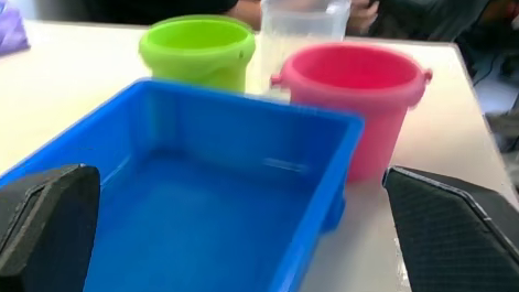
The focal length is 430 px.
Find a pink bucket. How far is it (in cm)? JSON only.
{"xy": [325, 69], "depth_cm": 38.6}
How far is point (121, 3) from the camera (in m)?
0.875
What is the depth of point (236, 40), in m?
0.432
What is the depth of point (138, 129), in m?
0.363
